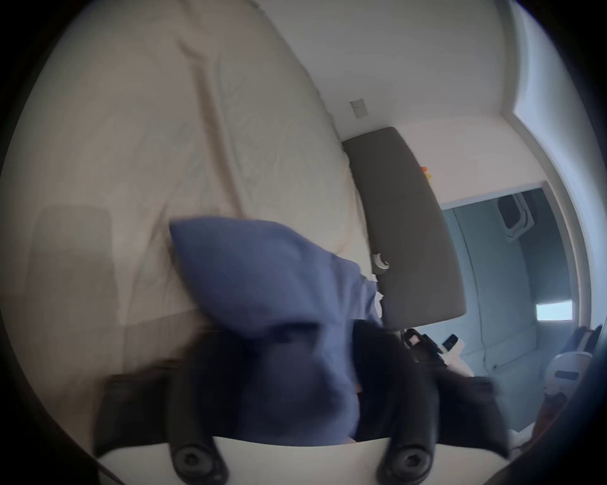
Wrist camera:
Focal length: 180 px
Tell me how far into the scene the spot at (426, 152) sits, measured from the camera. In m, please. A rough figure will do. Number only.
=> 1.1
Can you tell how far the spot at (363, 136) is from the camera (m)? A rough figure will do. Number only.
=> 1.3
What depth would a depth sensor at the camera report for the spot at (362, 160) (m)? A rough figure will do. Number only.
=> 1.2
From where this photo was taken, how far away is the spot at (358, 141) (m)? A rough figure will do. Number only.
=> 1.3
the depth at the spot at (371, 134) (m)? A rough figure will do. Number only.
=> 1.3
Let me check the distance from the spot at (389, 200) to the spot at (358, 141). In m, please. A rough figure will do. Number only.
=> 0.6
